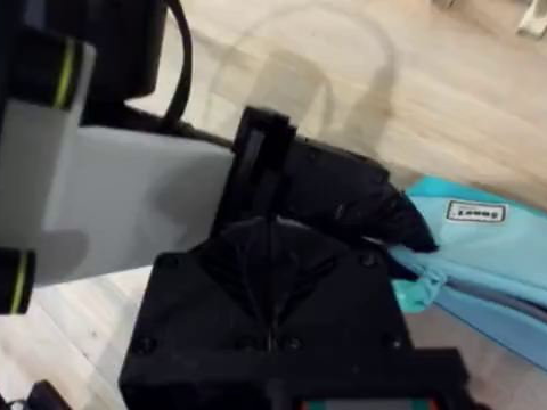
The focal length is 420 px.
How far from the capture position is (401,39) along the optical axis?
33.1 cm

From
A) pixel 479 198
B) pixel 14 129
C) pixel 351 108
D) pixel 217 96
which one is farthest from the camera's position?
pixel 217 96

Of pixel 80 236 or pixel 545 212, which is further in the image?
pixel 545 212

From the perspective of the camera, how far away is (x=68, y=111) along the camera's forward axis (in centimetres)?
14.2

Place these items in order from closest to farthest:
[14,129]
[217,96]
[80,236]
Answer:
[14,129] → [80,236] → [217,96]

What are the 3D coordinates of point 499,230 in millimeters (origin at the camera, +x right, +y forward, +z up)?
(130, 243, -15)

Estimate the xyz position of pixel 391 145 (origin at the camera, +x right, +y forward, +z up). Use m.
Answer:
(0.093, 0.331, 0.047)

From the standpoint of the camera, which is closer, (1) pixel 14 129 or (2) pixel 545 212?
(1) pixel 14 129

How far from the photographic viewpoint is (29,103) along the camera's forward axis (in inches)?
5.21

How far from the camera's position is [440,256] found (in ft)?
0.755

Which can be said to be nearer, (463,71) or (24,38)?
(24,38)

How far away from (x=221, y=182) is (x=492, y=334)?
0.668 ft

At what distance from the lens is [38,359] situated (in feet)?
1.599

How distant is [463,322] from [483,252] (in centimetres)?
9.7

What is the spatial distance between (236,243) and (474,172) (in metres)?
0.240

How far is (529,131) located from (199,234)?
23.9 cm

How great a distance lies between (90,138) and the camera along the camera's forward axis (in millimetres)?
164

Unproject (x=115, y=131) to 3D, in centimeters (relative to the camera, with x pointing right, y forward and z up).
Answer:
(-6.6, 17.3, 3.1)

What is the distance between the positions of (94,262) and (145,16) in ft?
0.380

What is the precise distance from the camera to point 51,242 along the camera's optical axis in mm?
164

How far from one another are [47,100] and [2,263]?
2.34 inches

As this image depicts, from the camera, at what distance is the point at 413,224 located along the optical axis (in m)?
0.230

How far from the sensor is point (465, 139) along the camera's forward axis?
0.309 m
